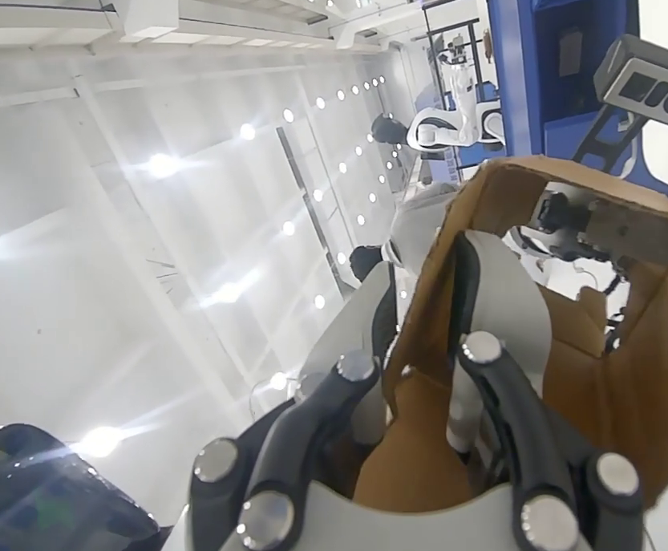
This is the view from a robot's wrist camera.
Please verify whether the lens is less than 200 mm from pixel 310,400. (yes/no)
yes

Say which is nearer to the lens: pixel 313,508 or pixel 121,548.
I'd say pixel 313,508.

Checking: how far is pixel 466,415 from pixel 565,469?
About 27 mm, straight-line.

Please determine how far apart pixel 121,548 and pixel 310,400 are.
Approximately 488 mm.

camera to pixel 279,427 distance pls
Around 79 mm.

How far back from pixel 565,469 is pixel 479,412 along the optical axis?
Around 22 mm deeper.

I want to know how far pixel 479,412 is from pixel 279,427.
Around 44 mm, point to point.

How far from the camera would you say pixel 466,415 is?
I'd say 88 mm.

